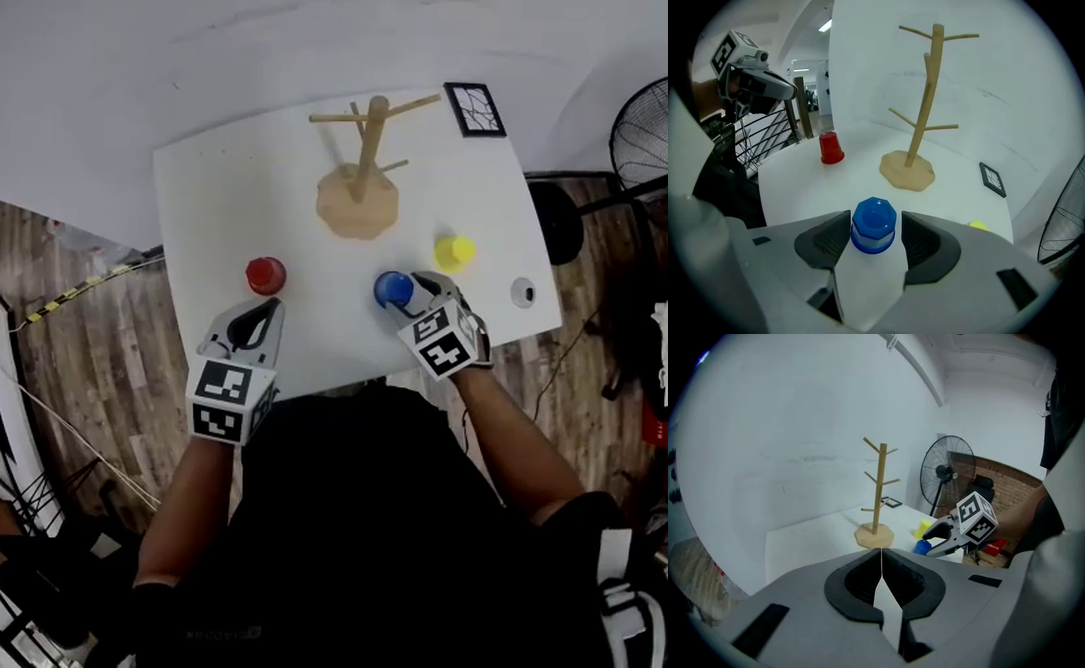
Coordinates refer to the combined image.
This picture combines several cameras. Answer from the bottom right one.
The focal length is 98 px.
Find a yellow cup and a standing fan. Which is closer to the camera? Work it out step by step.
Yellow cup: pixel (923, 527), depth ≈ 38.1 cm
Standing fan: pixel (948, 474), depth ≈ 90.6 cm
Compare the depths: 38.1 < 90.6
Closer: yellow cup
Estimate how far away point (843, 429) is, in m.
0.40
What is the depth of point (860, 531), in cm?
39.3
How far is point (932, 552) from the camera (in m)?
0.23
